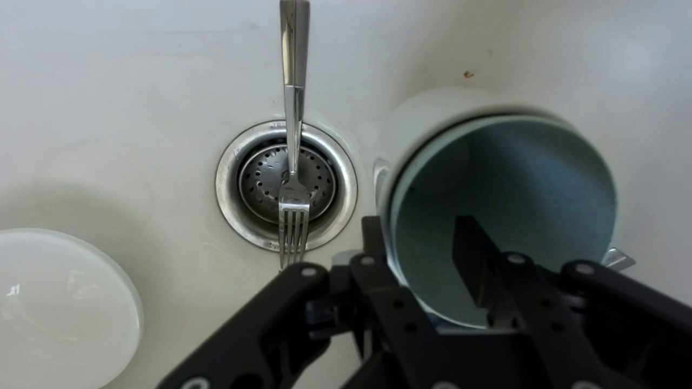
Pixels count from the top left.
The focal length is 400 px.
the silver metal fork at (294, 102) z-depth: 0.291 m.
white bowl (x, y): (60, 313)
the point at (589, 43) observed depth: 0.285 m.
